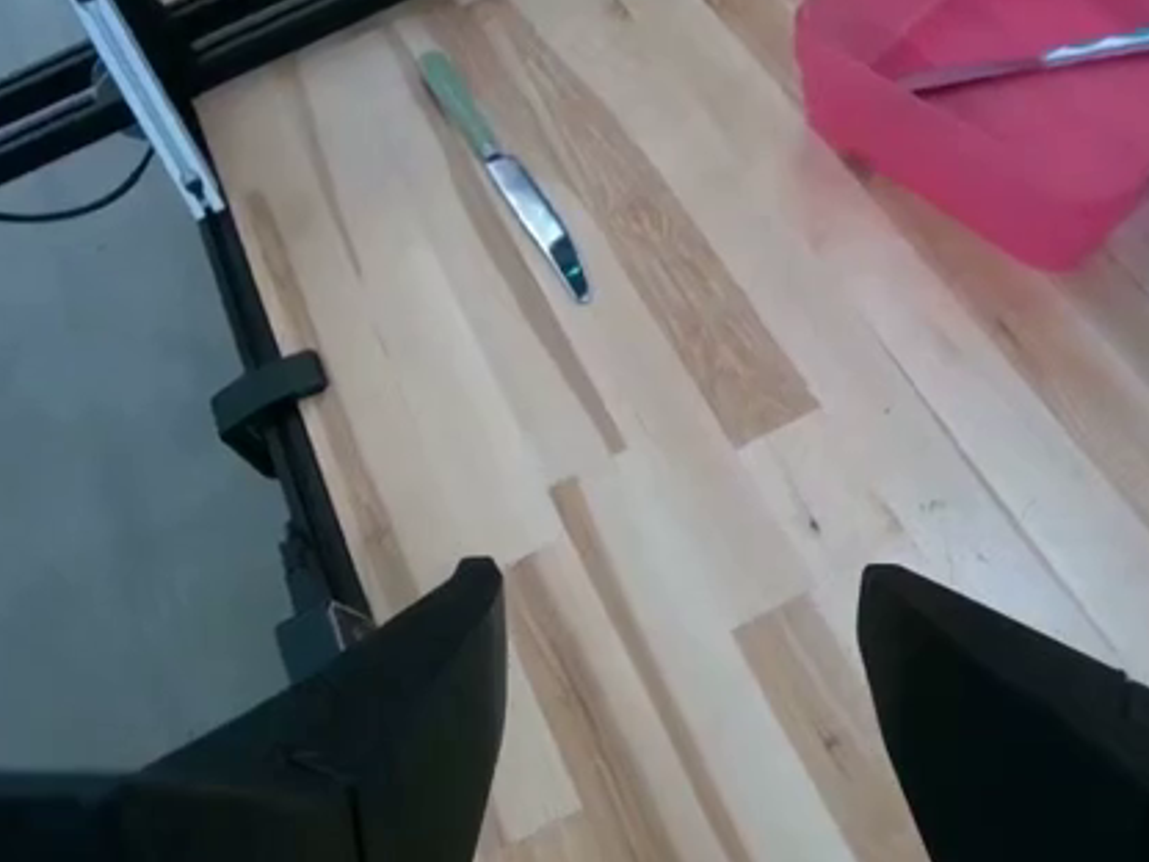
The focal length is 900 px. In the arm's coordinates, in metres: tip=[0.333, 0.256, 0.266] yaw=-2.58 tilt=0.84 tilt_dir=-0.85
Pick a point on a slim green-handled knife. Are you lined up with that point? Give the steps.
Slim green-handled knife: pixel (534, 211)
Spot straight below the gripper: (766, 807)
Error right in the picture ~ -0.106 m
Error up in the picture ~ 0.318 m
Picture right, in the arm's axes = (cos(yaw), sin(yaw)) = (cos(-2.58), sin(-2.58)) = (-0.846, -0.533)
Picture up, in the arm's axes = (-sin(yaw), cos(yaw)) = (0.533, -0.846)
Move = error right * picture right + error up * picture up = -0.106 * (-0.846, -0.533) + 0.318 * (0.533, -0.846) = (0.259, -0.213) m
Target = tip + move = (0.333, 0.256) + (0.259, -0.213) = (0.592, 0.043) m
Length of the move = sqrt(0.259**2 + (-0.213)**2) = 0.335 m
Lined up (within 0.02 m)? 0.335 >= 0.02, so no
